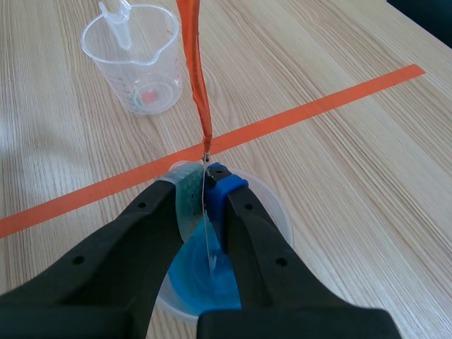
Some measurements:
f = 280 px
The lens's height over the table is 24.7 cm.
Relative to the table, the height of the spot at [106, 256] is 18.0 cm.
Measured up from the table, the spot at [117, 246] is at 17.7 cm.
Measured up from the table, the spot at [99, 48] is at 7.0 cm.
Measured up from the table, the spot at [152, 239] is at 16.0 cm.
